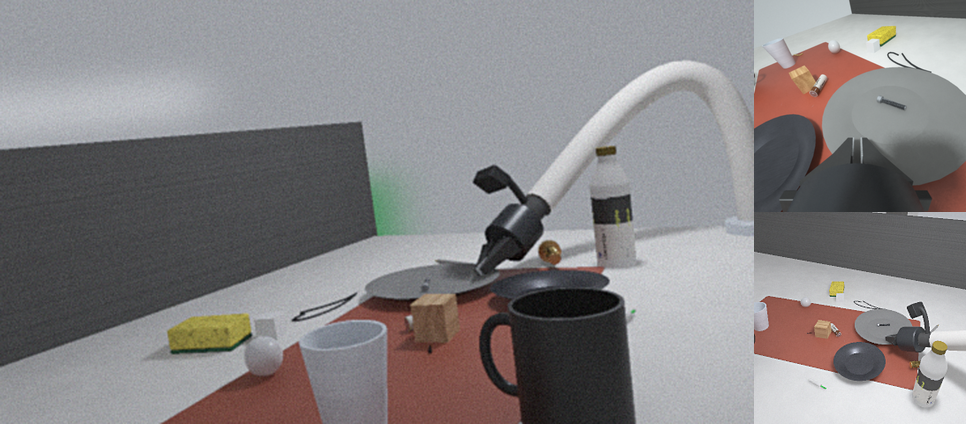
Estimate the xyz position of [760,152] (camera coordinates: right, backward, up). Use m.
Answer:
(-0.158, -0.173, -0.074)

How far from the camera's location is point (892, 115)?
0.552 feet

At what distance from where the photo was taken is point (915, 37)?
1.184 ft

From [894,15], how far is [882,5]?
0.13 metres

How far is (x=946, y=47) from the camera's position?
28.2cm

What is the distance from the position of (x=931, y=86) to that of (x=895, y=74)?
68 mm

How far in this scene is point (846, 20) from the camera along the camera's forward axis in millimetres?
890

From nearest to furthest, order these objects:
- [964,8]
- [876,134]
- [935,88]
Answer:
[876,134]
[935,88]
[964,8]

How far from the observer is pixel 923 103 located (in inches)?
6.74

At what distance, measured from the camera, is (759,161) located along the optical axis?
16.4cm

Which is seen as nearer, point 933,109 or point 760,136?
point 933,109

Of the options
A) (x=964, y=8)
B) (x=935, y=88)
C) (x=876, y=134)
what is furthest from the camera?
(x=964, y=8)

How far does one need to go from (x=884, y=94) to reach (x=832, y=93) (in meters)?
0.12

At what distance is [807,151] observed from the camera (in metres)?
0.15

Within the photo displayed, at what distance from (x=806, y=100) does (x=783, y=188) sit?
167 mm

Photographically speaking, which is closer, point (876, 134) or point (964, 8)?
point (876, 134)

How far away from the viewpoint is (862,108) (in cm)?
19.2

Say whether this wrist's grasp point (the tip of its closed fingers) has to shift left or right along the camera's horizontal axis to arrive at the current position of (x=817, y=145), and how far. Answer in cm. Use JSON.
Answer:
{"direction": "left", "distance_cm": 6.1}

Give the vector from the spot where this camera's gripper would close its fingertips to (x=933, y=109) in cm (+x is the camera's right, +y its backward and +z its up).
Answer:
(10.9, -2.5, 3.8)

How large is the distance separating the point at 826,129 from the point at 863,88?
0.11 meters

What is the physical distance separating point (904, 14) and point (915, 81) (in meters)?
0.60

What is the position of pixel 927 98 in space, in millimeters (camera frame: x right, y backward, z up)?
(107, -174, 12)

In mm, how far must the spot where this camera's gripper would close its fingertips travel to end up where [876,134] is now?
34

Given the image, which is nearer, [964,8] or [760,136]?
[760,136]

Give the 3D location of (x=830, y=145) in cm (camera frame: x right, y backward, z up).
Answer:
(-3.9, -14.1, -5.1)

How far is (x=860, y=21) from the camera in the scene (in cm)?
73.8
